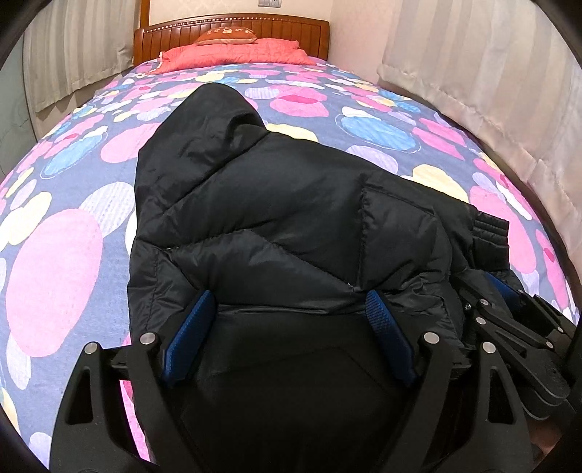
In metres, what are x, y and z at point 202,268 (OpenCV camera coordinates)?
(-0.043, 0.016, 0.102)

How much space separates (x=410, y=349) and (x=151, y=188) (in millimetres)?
148

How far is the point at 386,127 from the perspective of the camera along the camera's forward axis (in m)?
0.379

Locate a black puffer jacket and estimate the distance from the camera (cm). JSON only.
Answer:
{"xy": [276, 218], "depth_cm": 10.3}

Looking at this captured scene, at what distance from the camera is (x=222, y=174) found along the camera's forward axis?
4.03 inches

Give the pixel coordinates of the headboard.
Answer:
(232, 21)

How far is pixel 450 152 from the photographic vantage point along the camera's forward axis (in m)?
0.366

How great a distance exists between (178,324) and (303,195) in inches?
3.02

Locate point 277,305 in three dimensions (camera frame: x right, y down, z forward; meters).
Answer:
(-0.007, 0.034, 0.104)

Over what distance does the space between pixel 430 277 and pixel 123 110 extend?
686 millimetres

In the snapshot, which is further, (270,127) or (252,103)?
(252,103)

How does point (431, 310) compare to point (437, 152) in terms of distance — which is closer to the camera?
point (431, 310)

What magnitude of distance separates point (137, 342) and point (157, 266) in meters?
0.049

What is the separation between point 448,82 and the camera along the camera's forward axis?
1.524ft

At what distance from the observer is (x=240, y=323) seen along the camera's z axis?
0.098 metres

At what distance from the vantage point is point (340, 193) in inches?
3.92

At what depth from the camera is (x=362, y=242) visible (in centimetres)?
10.3

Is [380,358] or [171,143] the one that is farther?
[171,143]

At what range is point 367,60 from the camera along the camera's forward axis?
877 millimetres
